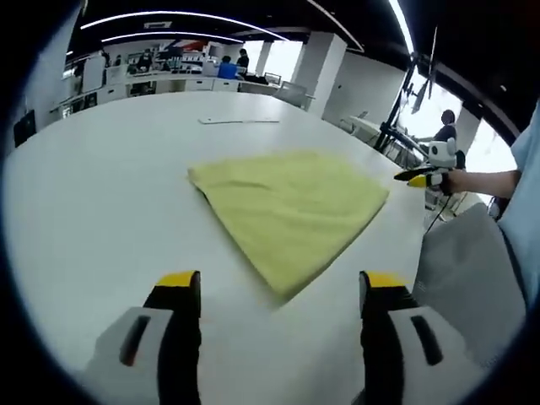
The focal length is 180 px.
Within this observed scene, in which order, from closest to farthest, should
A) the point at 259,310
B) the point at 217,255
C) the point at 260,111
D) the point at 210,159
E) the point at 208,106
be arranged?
the point at 259,310 < the point at 217,255 < the point at 210,159 < the point at 208,106 < the point at 260,111

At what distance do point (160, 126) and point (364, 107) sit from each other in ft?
17.259

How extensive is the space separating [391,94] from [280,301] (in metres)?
5.398

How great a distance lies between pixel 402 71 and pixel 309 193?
552.3cm

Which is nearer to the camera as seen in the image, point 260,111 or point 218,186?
point 218,186

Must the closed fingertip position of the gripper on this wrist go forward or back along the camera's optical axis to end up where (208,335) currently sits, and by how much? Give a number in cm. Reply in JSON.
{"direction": "back", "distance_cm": 2.0}

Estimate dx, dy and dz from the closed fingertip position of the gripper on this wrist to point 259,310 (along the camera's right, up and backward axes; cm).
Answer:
(-1.4, -4.9, -1.1)

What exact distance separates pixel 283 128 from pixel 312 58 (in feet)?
14.800

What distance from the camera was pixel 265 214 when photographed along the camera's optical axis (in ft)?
0.746

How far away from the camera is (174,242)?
0.161m

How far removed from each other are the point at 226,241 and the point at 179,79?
2.396m

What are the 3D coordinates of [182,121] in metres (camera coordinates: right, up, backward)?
(-0.268, 0.216, -0.415)

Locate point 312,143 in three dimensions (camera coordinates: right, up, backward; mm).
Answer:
(103, 162, -510)

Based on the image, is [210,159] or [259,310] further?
[210,159]

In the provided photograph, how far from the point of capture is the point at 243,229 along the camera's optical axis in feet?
0.657

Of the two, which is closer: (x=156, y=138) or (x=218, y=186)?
(x=218, y=186)

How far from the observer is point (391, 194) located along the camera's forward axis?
40.8cm

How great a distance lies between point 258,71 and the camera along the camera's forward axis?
536.9 centimetres

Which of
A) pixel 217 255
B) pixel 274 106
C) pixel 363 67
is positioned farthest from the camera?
pixel 363 67

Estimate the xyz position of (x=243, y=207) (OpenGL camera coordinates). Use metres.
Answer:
(-0.044, -0.012, -0.225)

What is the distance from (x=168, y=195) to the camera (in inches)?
8.11

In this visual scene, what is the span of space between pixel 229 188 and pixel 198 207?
0.176ft

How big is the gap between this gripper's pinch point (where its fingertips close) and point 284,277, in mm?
54

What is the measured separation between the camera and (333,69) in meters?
3.597

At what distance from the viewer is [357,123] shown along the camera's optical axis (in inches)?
82.83

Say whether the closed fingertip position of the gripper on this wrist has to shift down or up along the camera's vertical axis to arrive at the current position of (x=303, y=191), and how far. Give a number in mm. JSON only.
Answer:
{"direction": "up", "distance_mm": 61}

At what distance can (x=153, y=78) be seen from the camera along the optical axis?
148.4cm
